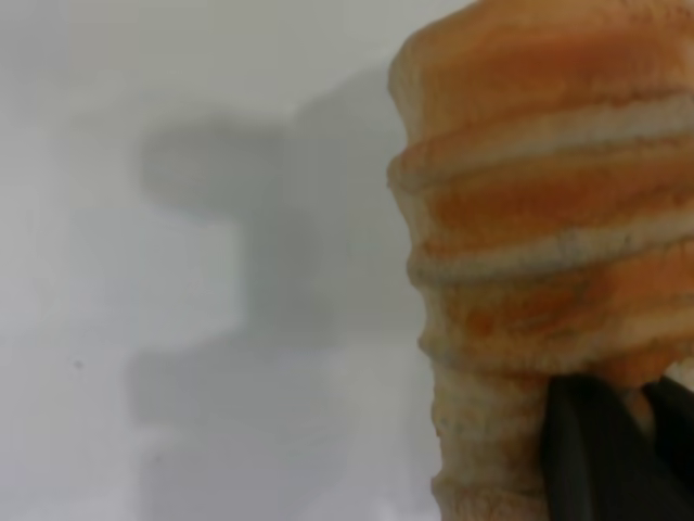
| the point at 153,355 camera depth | 9.0 inches |
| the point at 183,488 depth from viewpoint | 9.1 inches |
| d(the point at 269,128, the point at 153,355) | 3.4 inches |
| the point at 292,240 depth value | 9.1 inches |
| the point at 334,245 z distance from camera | 9.2 inches |
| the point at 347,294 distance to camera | 9.2 inches |
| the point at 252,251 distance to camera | 9.1 inches |
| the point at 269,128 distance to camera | 9.0 inches |
